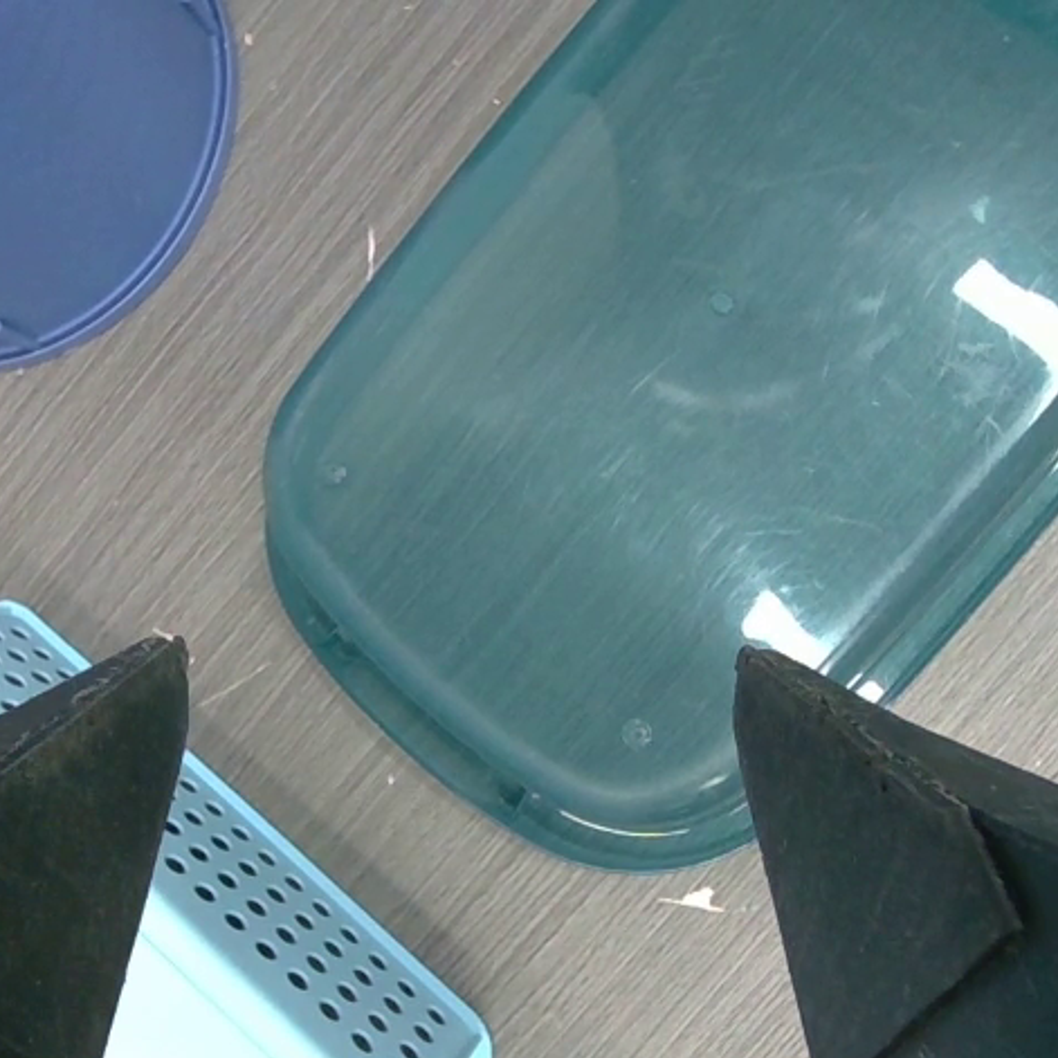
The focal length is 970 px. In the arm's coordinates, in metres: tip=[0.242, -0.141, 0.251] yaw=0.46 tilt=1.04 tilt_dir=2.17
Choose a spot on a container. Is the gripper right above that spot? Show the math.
Container: pixel (800, 290)
Going straight down, the gripper lands at: (577, 674)
Error right in the image ~ 0.068 m
Error up in the image ~ 0.110 m
Image right, in the arm's axes = (cos(yaw), sin(yaw)) = (cos(0.46), sin(0.46)) = (0.896, 0.444)
Image up, in the arm's axes = (-sin(yaw), cos(yaw)) = (-0.444, 0.896)
Move = error right * image right + error up * image up = 0.068 * (0.896, 0.444) + 0.110 * (-0.444, 0.896) = (0.012, 0.129) m
Goal = tip + move = (0.242, -0.141) + (0.012, 0.129) = (0.254, -0.012) m
Distance to move = sqrt(0.012**2 + 0.129**2) = 0.130 m
Lined up (within 0.02 m)? 0.130 >= 0.02, so no
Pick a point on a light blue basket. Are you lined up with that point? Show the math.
Light blue basket: pixel (272, 989)
Going straight down, the gripper lands at: (577, 674)
Error right in the image ~ -0.104 m
Error up in the image ~ -0.102 m
Image right, in the arm's axes = (cos(yaw), sin(yaw)) = (cos(0.46), sin(0.46)) = (0.896, 0.444)
Image up, in the arm's axes = (-sin(yaw), cos(yaw)) = (-0.444, 0.896)
Move = error right * image right + error up * image up = -0.104 * (0.896, 0.444) + (-0.102) * (-0.444, 0.896) = (-0.048, -0.138) m
Goal = tip + move = (0.242, -0.141) + (-0.048, -0.138) = (0.194, -0.279) m
Distance to move = sqrt((-0.048)**2 + (-0.138)**2) = 0.146 m
Lined up (within 0.02 m)? 0.146 >= 0.02, so no
